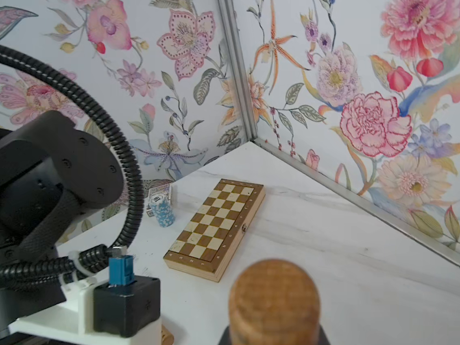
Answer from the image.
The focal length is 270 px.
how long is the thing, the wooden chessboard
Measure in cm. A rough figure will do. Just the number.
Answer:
24
